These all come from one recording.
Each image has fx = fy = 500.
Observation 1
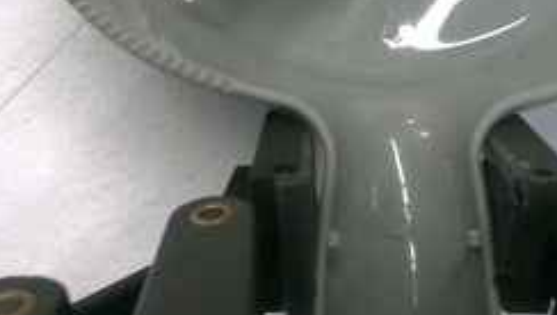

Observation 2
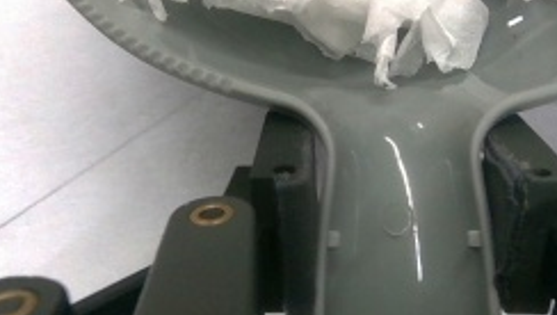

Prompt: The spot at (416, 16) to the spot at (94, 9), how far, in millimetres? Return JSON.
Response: {"estimate_mm": 65}

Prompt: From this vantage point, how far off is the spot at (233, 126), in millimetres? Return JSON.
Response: {"estimate_mm": 155}

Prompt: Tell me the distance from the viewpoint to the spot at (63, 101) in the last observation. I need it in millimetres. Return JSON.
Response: {"estimate_mm": 166}

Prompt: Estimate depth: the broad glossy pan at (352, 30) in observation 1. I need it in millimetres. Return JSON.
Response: {"estimate_mm": 120}

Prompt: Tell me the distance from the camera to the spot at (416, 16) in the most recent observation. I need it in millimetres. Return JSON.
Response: {"estimate_mm": 108}

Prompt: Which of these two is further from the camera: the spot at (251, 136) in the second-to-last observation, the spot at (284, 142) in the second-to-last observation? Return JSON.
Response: {"estimate": "spot at (251, 136) in the second-to-last observation"}

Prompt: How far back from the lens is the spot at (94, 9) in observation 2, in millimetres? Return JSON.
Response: {"estimate_mm": 103}

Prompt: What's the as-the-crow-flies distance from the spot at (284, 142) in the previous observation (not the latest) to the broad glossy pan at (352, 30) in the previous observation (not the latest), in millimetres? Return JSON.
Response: {"estimate_mm": 43}

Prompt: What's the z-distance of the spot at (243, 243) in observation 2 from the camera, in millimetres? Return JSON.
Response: {"estimate_mm": 70}

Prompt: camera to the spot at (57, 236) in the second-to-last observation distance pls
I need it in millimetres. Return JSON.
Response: {"estimate_mm": 129}

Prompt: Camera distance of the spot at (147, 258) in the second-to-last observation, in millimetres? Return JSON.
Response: {"estimate_mm": 124}

